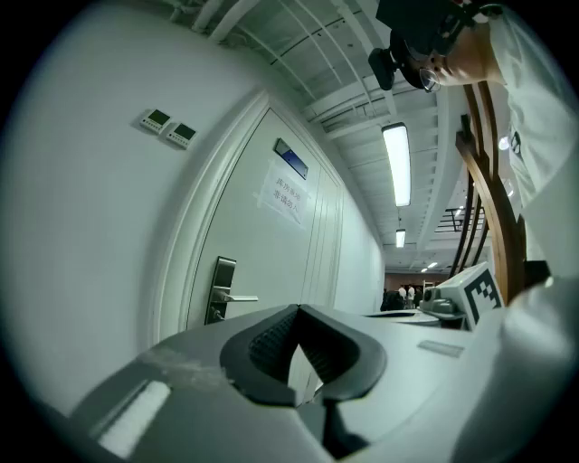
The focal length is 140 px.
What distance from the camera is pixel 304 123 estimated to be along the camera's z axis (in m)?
0.882

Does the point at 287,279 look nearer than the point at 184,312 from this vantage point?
No

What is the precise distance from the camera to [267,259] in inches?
23.55

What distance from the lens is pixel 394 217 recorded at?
2.172 metres

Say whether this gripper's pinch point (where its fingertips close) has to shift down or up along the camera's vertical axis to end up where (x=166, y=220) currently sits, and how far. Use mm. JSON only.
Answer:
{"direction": "up", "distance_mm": 90}

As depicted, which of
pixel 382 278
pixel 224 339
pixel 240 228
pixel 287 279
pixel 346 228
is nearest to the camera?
pixel 224 339

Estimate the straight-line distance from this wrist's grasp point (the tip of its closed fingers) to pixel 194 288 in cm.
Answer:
43.5

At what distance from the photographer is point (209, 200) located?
0.419 m

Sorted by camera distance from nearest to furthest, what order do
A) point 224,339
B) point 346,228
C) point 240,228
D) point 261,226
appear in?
point 224,339 → point 240,228 → point 261,226 → point 346,228

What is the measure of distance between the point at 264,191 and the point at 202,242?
347mm

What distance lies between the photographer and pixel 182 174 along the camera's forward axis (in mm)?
350

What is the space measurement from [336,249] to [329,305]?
45.0 cm

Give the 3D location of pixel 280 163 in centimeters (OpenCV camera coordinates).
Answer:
(-5.9, -37.2, 68.3)

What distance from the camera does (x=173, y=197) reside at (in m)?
0.332

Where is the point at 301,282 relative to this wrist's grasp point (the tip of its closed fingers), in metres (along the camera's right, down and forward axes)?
(0.054, 0.237, 0.650)

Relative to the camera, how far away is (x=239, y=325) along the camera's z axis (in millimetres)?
63

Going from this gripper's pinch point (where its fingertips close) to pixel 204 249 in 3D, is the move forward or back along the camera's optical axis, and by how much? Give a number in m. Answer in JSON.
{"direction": "forward", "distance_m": 0.300}

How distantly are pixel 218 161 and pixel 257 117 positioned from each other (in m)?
0.371

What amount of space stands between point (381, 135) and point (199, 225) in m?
1.605

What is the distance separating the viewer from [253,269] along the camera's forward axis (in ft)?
1.788

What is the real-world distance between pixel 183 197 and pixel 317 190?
0.815 m

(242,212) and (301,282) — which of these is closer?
(242,212)

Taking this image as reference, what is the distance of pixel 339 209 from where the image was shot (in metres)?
1.176

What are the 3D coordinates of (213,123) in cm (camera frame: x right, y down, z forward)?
(-30.5, -43.4, 41.3)

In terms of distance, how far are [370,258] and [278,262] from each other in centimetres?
205.9

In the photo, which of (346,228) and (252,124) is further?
(346,228)

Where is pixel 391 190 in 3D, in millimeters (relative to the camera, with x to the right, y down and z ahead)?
(1422, -600, 1640)
